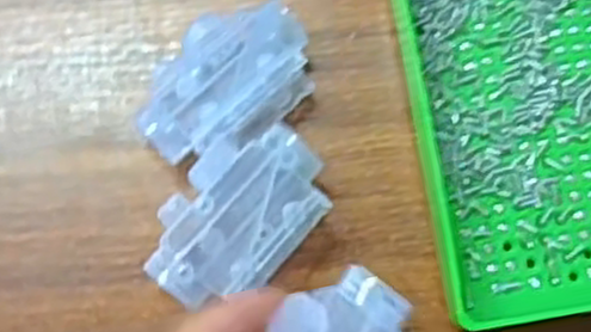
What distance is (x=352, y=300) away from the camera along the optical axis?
0.955 ft

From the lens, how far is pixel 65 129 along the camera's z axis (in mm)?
360

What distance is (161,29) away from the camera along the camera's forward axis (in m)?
0.368

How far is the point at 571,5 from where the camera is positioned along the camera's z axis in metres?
0.349

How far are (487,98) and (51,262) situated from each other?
6.92 inches

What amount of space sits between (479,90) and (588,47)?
4.6cm

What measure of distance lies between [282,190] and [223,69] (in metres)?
0.050

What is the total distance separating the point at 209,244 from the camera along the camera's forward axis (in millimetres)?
320

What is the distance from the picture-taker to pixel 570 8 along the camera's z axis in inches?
13.73

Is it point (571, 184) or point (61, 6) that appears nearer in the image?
point (571, 184)

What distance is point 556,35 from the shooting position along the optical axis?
0.347 meters

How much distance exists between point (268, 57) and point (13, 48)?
0.363ft

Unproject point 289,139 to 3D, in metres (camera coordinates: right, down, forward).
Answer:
(-0.002, -0.010, 0.328)

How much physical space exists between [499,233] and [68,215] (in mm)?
163

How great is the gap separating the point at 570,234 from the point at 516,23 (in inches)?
3.26

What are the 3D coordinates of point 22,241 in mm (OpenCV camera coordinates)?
(-104, 29, 352)

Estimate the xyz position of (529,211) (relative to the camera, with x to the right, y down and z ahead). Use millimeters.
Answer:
(86, 17, 334)

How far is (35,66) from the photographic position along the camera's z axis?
368 mm

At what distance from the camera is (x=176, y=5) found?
370 millimetres
